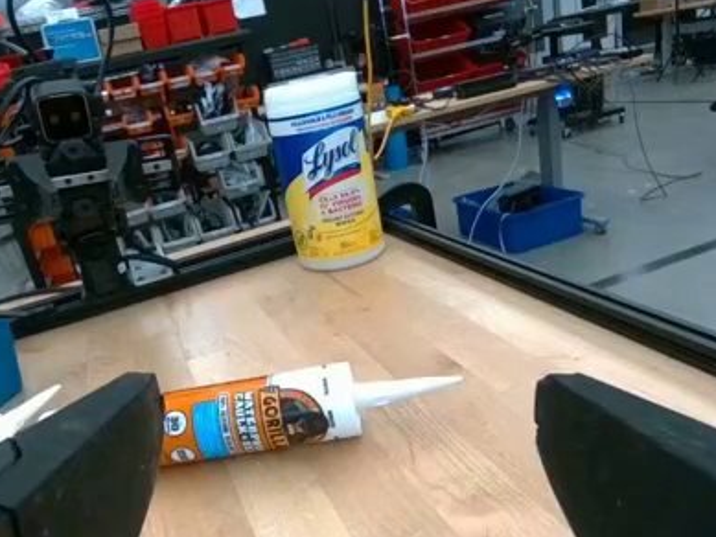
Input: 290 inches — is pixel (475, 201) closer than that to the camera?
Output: Yes
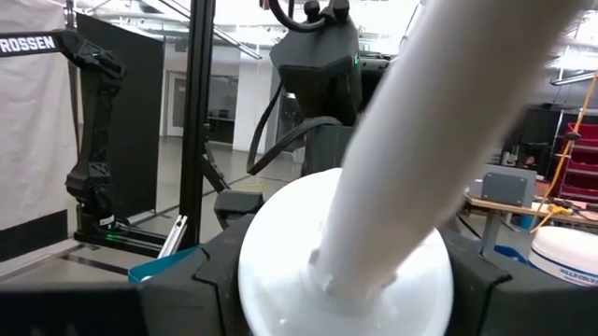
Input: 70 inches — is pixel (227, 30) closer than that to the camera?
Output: No
